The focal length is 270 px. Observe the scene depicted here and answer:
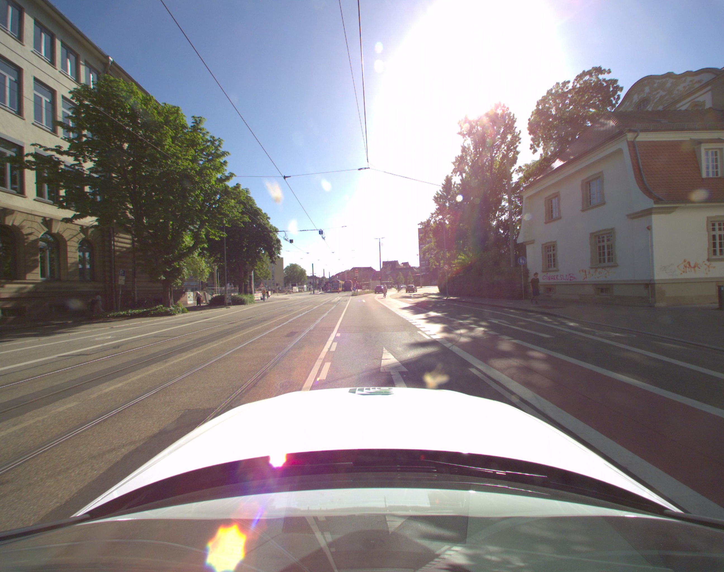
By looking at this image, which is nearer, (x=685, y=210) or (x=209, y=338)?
(x=209, y=338)

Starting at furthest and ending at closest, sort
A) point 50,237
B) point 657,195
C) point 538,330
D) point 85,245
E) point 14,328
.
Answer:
1. point 85,245
2. point 50,237
3. point 14,328
4. point 657,195
5. point 538,330

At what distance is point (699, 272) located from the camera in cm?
1192

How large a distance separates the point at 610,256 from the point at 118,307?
3262 centimetres

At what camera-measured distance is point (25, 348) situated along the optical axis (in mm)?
8625

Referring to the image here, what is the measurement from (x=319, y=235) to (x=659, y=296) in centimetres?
1903

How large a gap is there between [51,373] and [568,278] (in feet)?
72.3

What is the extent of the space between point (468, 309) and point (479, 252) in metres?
16.7

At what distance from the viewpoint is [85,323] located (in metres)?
15.8

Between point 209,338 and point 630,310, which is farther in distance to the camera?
point 630,310

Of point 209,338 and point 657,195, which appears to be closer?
point 209,338

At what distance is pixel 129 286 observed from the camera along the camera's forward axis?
72.6ft

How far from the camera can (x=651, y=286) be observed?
11922 millimetres

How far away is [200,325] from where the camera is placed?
12612mm

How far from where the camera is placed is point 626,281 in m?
13.0

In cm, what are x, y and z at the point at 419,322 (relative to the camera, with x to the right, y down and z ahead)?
(214, 155, 1114)

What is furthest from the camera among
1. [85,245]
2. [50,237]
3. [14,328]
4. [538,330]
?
[85,245]

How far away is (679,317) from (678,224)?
528 cm

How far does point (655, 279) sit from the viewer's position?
11.9 m

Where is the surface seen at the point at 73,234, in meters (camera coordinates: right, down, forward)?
(-19.68, -3.31, 18.16)

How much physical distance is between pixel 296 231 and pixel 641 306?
21.3 m

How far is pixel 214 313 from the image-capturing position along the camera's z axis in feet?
67.2

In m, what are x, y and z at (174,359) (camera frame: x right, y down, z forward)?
(-4.41, 1.70, 6.21)
